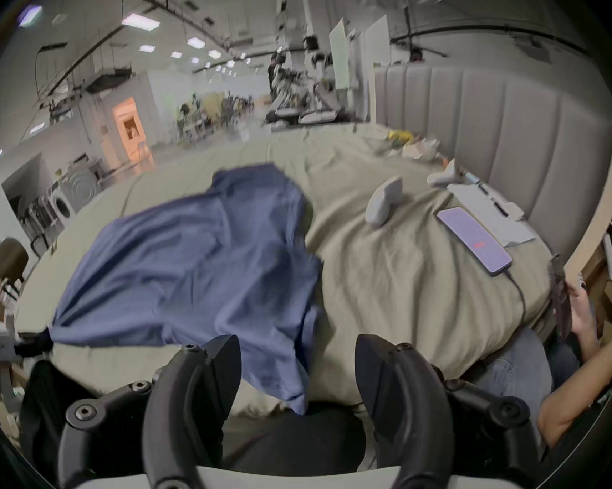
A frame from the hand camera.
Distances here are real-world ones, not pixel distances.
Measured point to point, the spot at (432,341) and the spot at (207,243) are 357 mm apart.
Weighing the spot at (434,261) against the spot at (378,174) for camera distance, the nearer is the spot at (434,261).
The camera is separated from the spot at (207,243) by 322 mm.
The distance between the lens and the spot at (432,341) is 174 mm.
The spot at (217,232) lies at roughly 340 mm from the camera.
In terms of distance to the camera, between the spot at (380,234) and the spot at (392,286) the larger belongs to the spot at (380,234).
